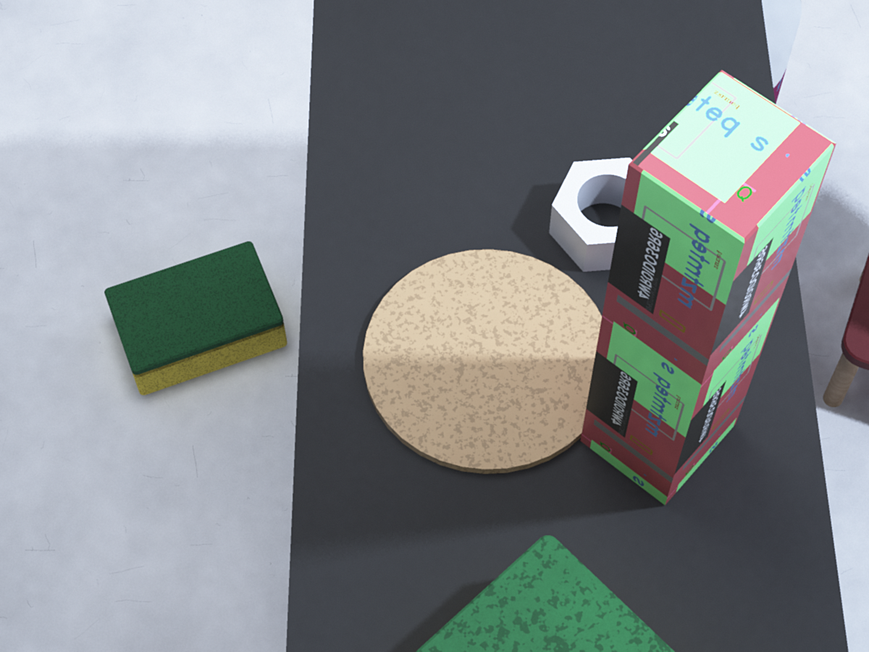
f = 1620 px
I'd like to know the width of the sponge at pixel [196, 317]. -> I'd say 8.8 cm.
If I drew a straight line from the sponge at pixel [196, 317] to the coaster at pixel [483, 361], how long would it be? -> About 32.9 cm apart.
Estimate depth: the box at pixel [697, 279]. -> Estimated at 46.2 cm.
